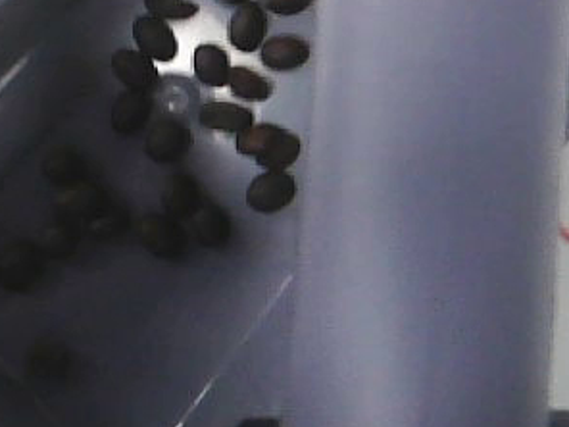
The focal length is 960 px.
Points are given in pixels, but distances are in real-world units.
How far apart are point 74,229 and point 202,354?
0.041 metres

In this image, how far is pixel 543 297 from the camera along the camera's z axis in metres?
0.099

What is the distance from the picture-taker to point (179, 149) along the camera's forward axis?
22.1 cm

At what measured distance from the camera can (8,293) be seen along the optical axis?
0.228 metres

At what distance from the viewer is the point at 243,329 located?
0.217 meters

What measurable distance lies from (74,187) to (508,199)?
5.80 inches

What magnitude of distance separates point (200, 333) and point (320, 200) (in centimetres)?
12.2

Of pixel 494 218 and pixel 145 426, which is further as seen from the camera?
pixel 145 426

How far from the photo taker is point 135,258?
8.76 inches

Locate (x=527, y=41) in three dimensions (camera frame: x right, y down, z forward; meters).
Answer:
(0.025, -0.018, 0.098)

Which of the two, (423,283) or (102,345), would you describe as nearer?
(423,283)

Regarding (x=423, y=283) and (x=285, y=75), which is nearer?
(x=423, y=283)

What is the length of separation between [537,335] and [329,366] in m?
0.022

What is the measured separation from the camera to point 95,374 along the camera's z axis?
0.224m

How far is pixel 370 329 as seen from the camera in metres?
0.095

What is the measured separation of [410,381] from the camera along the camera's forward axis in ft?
0.306

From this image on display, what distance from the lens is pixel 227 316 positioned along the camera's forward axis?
21.8cm

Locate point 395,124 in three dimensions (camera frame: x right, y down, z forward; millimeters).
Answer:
(11, -9, 97)

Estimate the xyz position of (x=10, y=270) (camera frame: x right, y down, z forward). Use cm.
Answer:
(-6.1, 1.3, 22.8)

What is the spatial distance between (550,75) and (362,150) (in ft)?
0.073

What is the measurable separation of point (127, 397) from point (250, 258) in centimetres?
4.2
